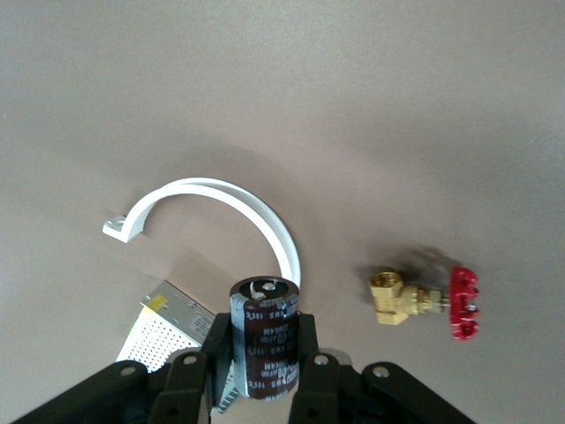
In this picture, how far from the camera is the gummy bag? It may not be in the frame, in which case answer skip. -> skip
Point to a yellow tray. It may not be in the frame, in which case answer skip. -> skip
